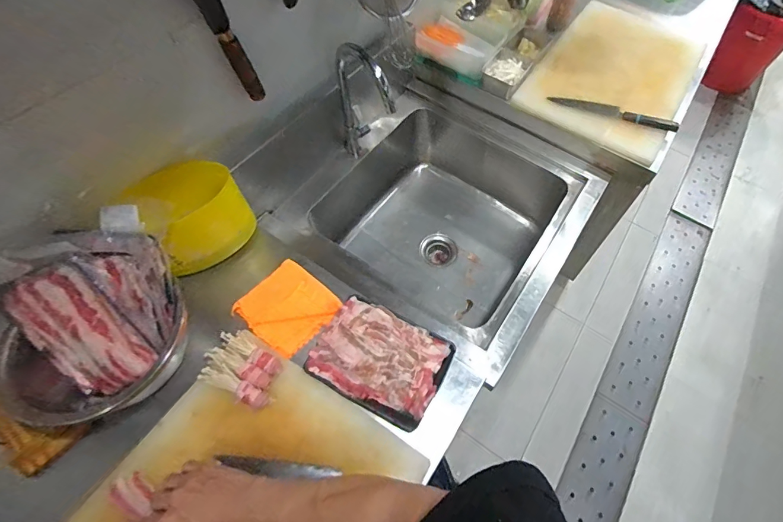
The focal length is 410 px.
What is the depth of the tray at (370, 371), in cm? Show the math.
Edge pixels: (323, 329), (437, 392)
Actual span ≈ 22.7 cm
Span in the image = sqrt((437 - 323)^2 + (392 - 329)^2) = 130 px
Distance from the camera = focal length * actual span / span in the image = 410 * 22.7 / 130 = 71.6 cm
